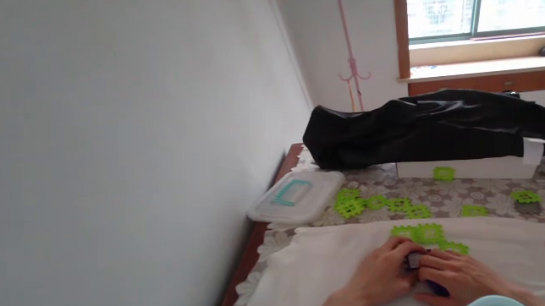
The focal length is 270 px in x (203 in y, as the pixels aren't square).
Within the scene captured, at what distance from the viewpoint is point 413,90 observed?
180.4cm

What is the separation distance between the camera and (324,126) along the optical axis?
752 millimetres

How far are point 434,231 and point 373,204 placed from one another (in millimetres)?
177

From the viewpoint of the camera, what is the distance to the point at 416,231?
443mm

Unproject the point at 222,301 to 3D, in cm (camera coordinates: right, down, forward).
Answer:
(-8.7, 33.7, 49.5)

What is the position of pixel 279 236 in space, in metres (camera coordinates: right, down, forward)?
(0.008, 0.230, 0.584)

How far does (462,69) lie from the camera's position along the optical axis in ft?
5.801

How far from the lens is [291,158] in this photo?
970mm

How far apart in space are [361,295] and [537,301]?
24.7 cm

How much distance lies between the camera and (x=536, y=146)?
16.31 inches

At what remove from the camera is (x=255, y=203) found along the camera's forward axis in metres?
0.737

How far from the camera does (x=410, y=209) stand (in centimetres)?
52.6

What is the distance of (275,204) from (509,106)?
666 mm

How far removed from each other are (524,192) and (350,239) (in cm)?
42.9

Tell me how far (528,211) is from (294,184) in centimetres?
58.5

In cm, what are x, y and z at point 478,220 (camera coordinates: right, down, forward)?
(39.7, 17.6, 42.6)

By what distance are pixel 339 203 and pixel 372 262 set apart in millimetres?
265

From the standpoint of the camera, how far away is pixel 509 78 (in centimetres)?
158.5
